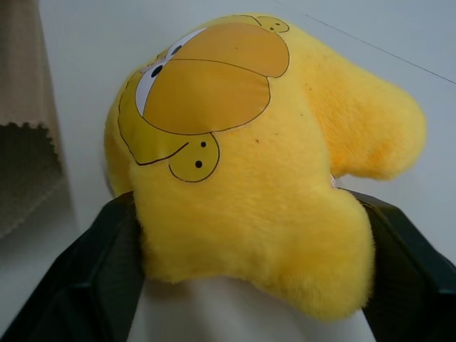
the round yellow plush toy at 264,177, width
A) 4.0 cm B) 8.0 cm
B
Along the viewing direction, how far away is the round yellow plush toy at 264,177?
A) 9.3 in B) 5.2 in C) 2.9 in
C
